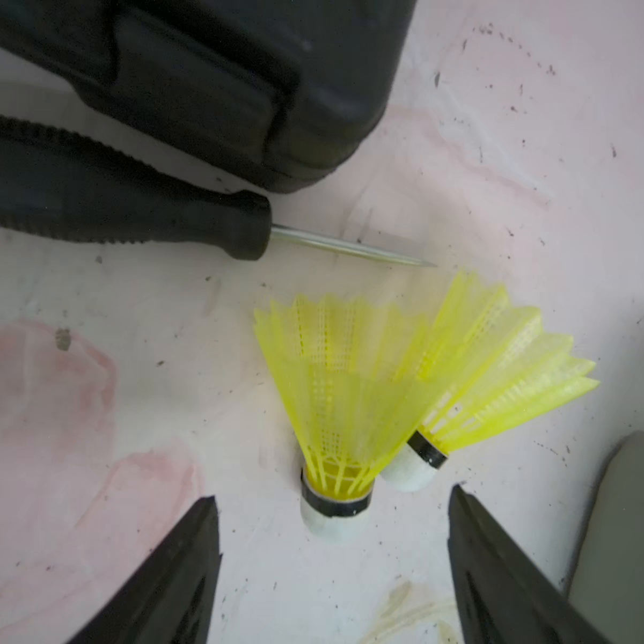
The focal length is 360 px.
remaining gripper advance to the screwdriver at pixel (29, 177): 1.0 inches.
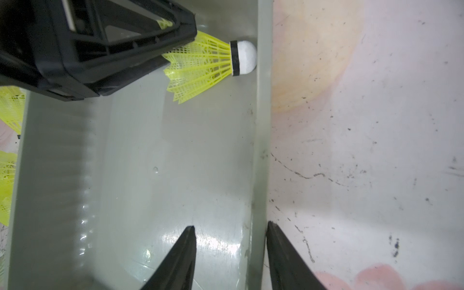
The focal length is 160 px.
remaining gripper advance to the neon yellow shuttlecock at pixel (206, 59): 3.5 inches.
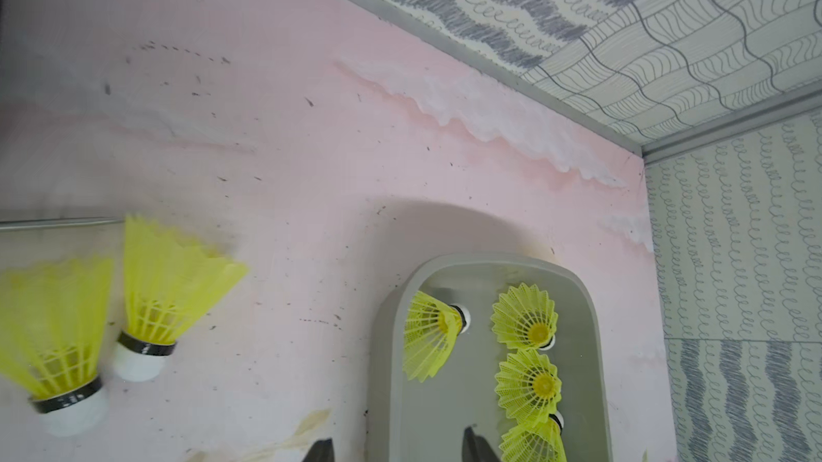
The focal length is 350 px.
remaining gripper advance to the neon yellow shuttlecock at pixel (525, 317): 8.8 inches.
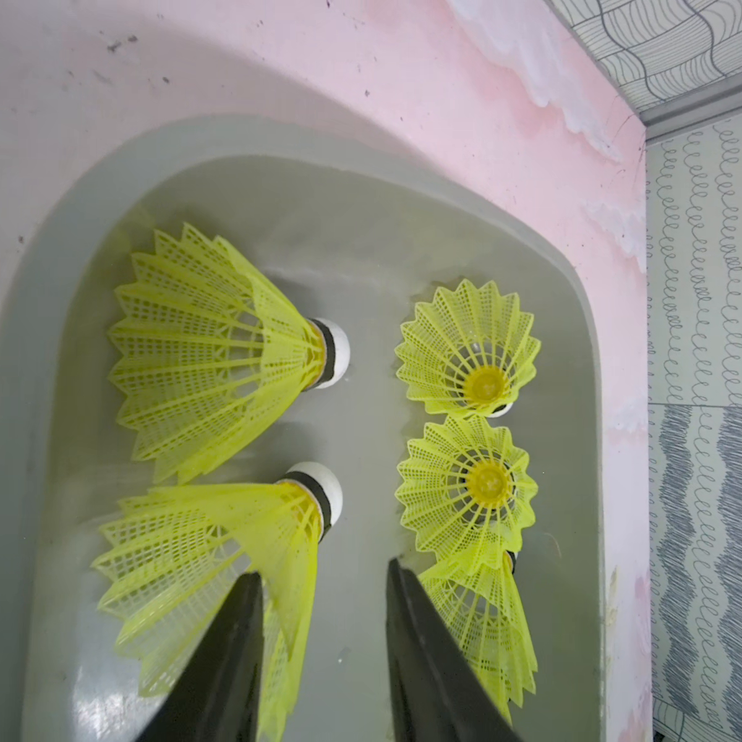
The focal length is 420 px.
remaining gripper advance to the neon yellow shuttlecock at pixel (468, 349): 4.9 inches.
